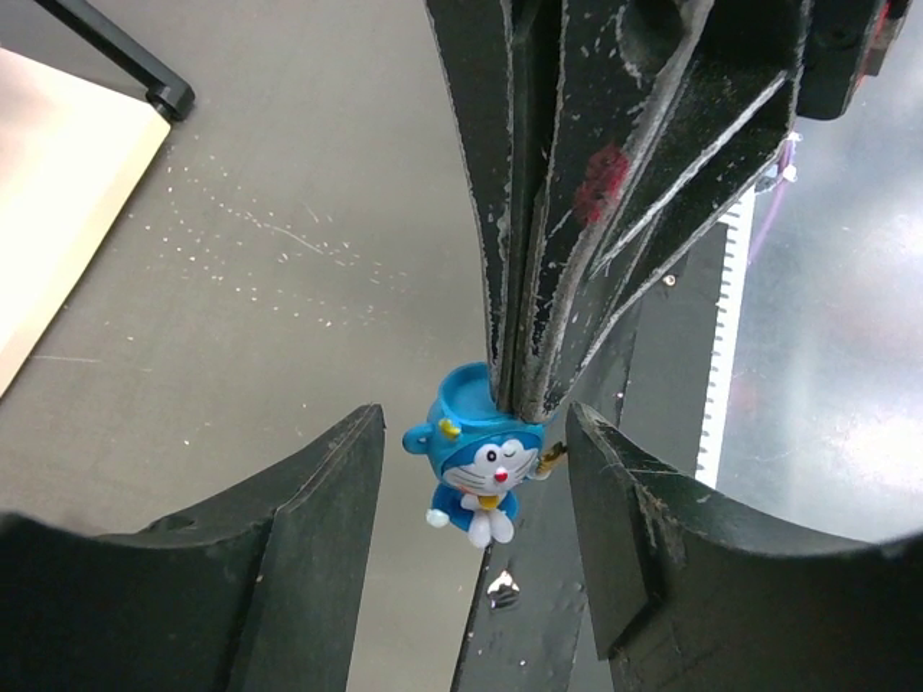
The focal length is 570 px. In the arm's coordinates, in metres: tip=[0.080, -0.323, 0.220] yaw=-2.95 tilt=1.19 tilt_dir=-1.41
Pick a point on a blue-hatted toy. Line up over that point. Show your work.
Blue-hatted toy: pixel (482, 450)
Going straight down, the gripper lands at: (472, 419)
Offset right in the picture ≈ 0.001 m
Offset up in the picture ≈ -0.011 m
Picture right, in the arm's axes = (cos(yaw), sin(yaw)) = (cos(-2.95), sin(-2.95)) = (-0.982, -0.190)
Picture up, in the arm's axes = (-sin(yaw), cos(yaw)) = (0.190, -0.982)
Move = offset right × picture right + offset up × picture up = 0.001 × (-0.982, -0.190) + (-0.011) × (0.190, -0.982) = (-0.003, 0.011) m
Goal = tip + move = (0.080, -0.323) + (-0.003, 0.011) = (0.077, -0.312) m
Distance to move = √((-0.003)² + 0.011²) = 0.011 m
Lined up to begin with (within 0.02 m)? 0.011 < 0.02, so yes
